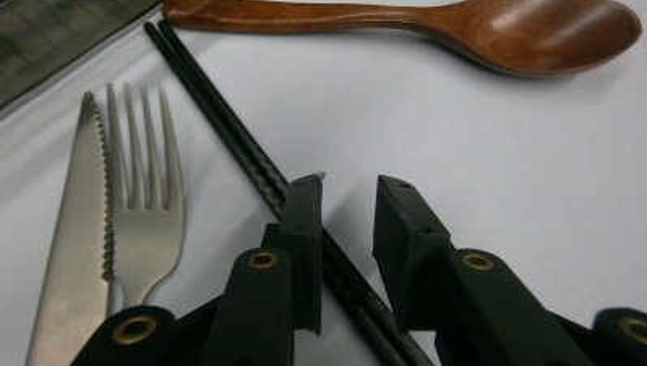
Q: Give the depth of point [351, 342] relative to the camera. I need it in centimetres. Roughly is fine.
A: About 11 centimetres
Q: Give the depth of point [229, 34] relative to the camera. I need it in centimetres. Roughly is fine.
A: About 15 centimetres
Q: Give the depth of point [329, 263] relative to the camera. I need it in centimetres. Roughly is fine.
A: About 11 centimetres
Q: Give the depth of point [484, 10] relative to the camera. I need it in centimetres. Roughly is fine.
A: About 14 centimetres
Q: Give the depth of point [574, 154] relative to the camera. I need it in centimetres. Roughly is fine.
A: About 14 centimetres
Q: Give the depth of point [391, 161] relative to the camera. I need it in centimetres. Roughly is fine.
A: About 13 centimetres
